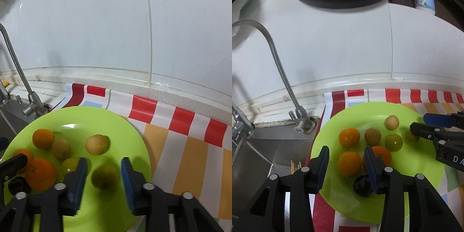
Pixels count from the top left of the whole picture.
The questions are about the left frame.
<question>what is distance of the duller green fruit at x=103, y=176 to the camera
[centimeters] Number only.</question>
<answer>12.7</answer>
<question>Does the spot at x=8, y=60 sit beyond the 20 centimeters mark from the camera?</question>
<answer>yes</answer>
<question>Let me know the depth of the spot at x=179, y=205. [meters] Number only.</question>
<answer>0.057</answer>
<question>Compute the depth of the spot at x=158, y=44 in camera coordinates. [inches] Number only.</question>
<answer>6.7</answer>
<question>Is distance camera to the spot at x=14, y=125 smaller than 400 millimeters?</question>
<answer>yes</answer>
